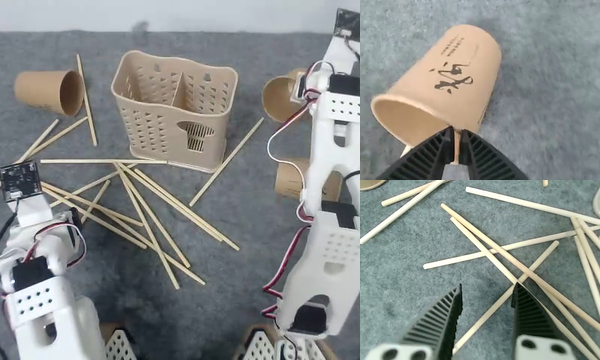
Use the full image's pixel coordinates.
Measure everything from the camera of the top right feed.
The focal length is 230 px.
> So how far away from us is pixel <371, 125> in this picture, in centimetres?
Roughly 21.5 centimetres
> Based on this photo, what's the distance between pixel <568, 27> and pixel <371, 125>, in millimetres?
Roughly 212 millimetres
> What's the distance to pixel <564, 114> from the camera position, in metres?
Roughly 0.207 metres
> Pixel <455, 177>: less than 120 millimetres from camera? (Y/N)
N
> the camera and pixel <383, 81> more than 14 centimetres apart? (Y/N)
Y
